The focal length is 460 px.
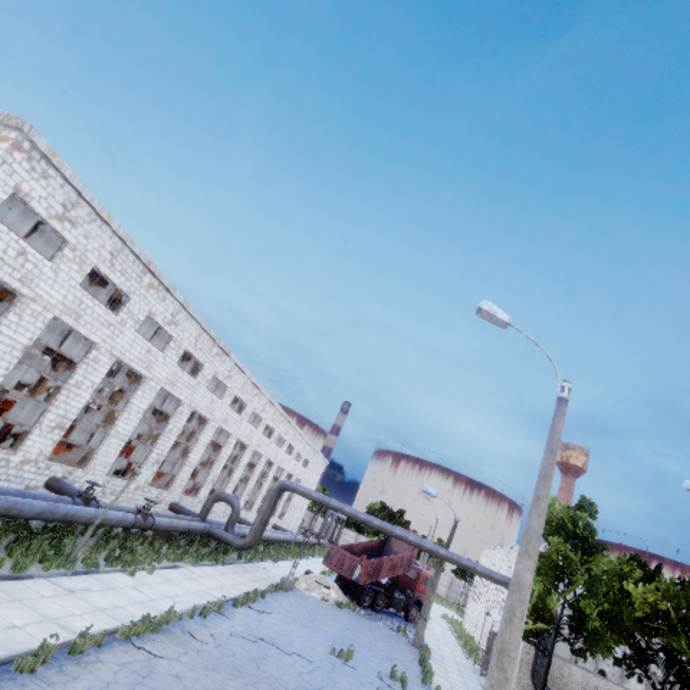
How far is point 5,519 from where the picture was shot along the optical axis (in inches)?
694

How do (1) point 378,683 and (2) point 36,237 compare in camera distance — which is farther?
(2) point 36,237

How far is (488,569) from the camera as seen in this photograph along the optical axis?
26.5 m

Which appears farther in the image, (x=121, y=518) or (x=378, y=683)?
(x=121, y=518)

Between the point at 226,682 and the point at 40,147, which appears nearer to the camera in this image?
the point at 226,682

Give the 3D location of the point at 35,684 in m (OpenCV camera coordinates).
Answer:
(-5.45, 5.97, 9.19)

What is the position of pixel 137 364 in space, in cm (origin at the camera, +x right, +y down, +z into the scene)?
(-1058, 85, 2471)

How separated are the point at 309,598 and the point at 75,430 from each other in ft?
87.0

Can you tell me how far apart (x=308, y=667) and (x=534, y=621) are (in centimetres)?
1296

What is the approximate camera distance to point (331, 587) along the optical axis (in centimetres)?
3123

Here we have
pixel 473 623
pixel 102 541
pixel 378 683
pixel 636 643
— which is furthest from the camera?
pixel 473 623

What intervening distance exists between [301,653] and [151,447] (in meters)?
15.9

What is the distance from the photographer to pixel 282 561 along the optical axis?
3929cm

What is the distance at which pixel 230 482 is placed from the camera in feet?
136

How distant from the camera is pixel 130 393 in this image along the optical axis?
26288 millimetres

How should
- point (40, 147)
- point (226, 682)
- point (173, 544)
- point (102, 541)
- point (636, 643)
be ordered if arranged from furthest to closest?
1. point (173, 544)
2. point (636, 643)
3. point (102, 541)
4. point (40, 147)
5. point (226, 682)

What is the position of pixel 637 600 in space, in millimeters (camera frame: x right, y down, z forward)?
(12813, 11002, 20236)

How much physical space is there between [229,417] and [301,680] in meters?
23.4

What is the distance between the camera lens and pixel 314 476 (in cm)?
6898

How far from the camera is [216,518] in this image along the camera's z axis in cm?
4128

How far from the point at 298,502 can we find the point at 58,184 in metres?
55.6

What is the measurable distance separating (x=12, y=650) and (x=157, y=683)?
301 centimetres

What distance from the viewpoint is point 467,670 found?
2838 cm
